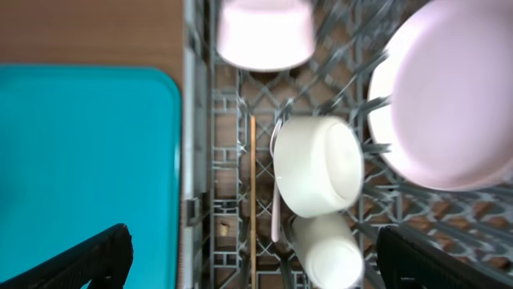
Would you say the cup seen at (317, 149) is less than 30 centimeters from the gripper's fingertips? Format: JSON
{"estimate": true}
